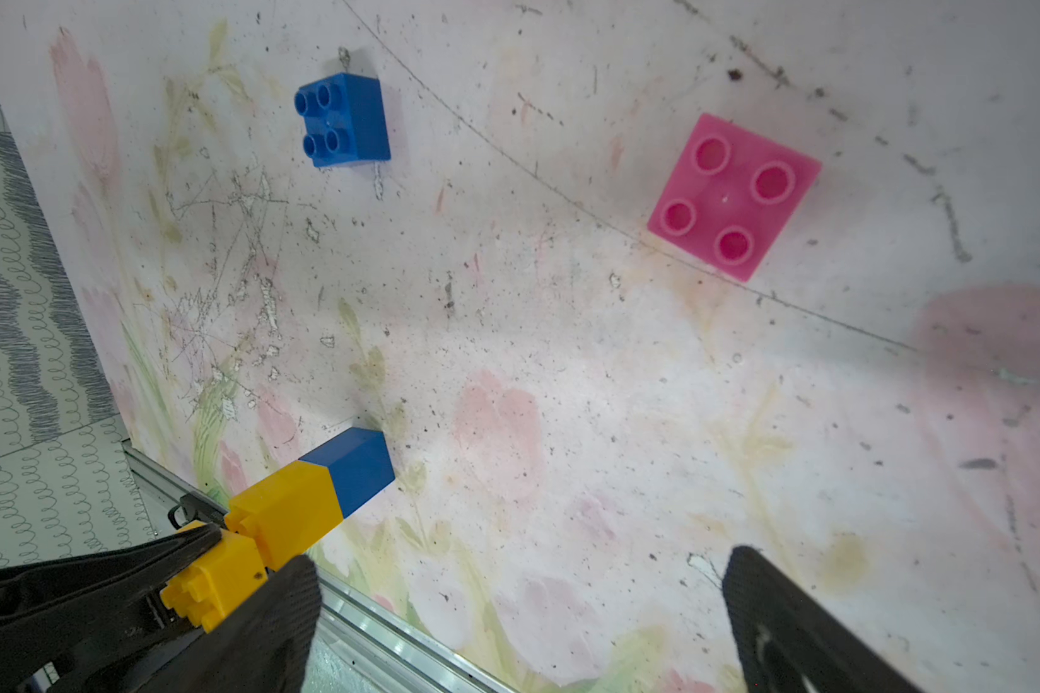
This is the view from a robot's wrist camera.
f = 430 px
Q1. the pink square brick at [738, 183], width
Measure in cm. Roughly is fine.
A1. 3 cm

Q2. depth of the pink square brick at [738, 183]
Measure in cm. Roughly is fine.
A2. 11 cm

